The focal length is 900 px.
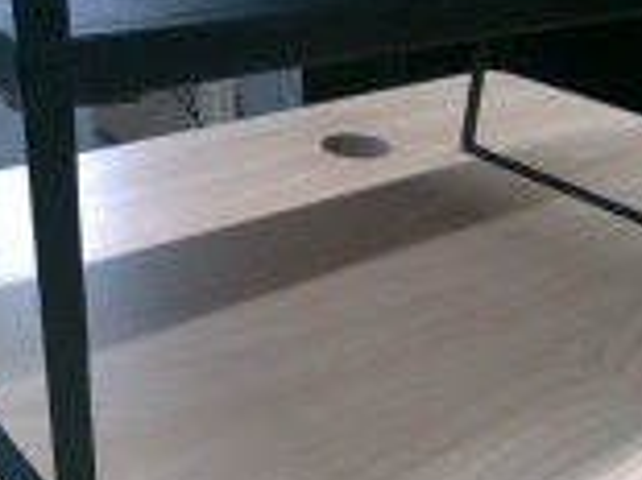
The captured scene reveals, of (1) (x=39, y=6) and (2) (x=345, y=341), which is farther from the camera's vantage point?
(2) (x=345, y=341)

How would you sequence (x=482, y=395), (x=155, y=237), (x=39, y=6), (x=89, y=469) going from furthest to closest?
(x=155, y=237), (x=482, y=395), (x=89, y=469), (x=39, y=6)

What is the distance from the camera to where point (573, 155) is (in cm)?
78.5

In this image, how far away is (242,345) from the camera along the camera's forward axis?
1.470 feet

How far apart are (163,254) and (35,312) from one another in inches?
3.85

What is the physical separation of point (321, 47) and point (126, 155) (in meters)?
0.410

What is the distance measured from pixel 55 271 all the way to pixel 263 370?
0.577ft

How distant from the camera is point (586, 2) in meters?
0.403

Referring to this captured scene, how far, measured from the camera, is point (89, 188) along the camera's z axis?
24.58 inches

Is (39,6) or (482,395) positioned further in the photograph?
(482,395)

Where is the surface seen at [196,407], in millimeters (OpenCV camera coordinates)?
(-56, 76, 396)

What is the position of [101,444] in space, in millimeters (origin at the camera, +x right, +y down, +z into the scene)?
(-92, 86, 365)

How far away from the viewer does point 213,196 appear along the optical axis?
627mm

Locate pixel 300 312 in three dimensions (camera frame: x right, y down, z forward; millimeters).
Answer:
(-12, 40, 487)

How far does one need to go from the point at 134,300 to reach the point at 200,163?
224mm

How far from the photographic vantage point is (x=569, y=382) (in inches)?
17.51

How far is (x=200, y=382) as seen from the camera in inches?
16.36

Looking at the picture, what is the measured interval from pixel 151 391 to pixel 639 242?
0.368 metres

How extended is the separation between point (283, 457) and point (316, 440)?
0.062 ft

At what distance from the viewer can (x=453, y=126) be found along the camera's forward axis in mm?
834

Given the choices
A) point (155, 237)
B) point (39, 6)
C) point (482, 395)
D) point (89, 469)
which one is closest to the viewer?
point (39, 6)

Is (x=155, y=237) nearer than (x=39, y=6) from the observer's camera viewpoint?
No

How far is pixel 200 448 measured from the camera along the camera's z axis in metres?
0.369
